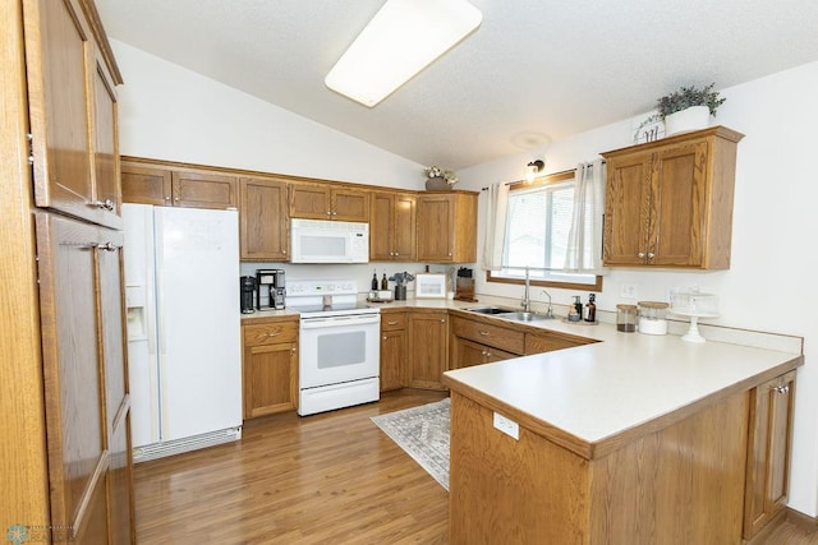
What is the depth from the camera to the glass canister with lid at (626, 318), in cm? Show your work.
Edges: (626, 304), (626, 332)
Actual span across the view ≈ 19.7 cm
Apparent span = 332 − 304 = 28 px
Focal length ≈ 370 px
Distance from the camera = focal length × actual span / apparent span = 370 × 19.7 / 28 = 260.3 cm
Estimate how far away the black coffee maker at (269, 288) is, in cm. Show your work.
Edges: (269, 268), (269, 308)
Actual span across the view ≈ 36.1 cm
Apparent span = 308 − 268 = 40 px
Distance from the camera = focal length × actual span / apparent span = 370 × 36.1 / 40 = 333.9 cm
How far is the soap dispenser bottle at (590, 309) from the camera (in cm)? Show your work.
Edges: (590, 293), (589, 322)
Actual span across the view ≈ 23.0 cm
Apparent span = √((590 − 589)² + (322 − 293)²) = 29 px
Distance from the camera = focal length × actual span / apparent span = 370 × 23.0 / 29 = 293.4 cm
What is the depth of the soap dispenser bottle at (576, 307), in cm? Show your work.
Edges: (576, 295), (574, 321)
Actual span across the view ≈ 21.5 cm
Apparent span = √((576 − 574)² + (321 − 295)²) = 26 px
Distance from the camera = focal length × actual span / apparent span = 370 × 21.5 / 26 = 306.0 cm
